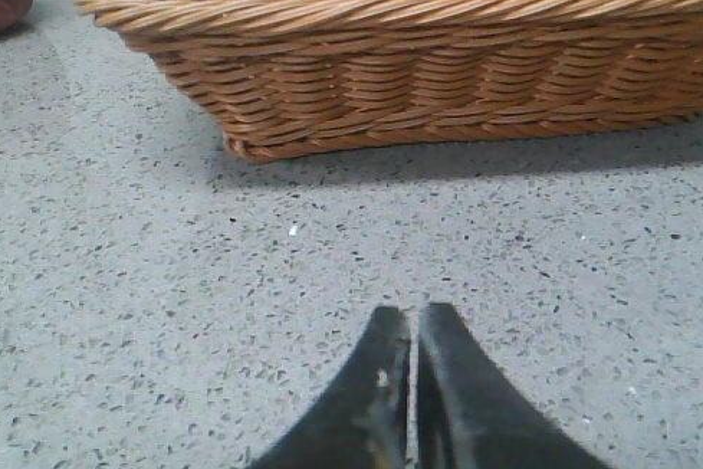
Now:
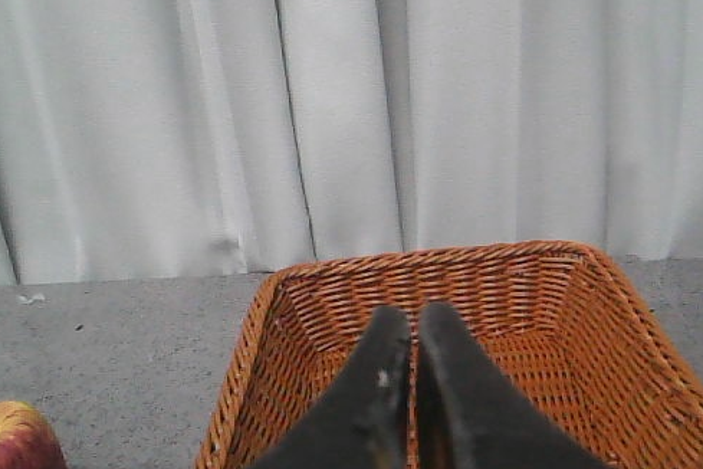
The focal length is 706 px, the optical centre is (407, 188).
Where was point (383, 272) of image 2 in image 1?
out of view
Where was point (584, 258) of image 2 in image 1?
out of view
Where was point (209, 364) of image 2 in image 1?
out of view
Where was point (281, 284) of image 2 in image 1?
out of view
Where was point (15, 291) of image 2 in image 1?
out of view
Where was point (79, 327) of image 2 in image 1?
out of view
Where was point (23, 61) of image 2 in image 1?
out of view
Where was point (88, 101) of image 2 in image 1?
out of view
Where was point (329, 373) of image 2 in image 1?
out of view
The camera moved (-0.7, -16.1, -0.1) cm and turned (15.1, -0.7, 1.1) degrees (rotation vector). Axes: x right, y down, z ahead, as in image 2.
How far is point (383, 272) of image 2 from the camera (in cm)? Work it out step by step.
Same point in image 1: out of view, so can't triangulate
Depth: about 50.5 cm
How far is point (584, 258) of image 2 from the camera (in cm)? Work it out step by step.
Same point in image 1: out of view, so can't triangulate
Depth: about 49.3 cm
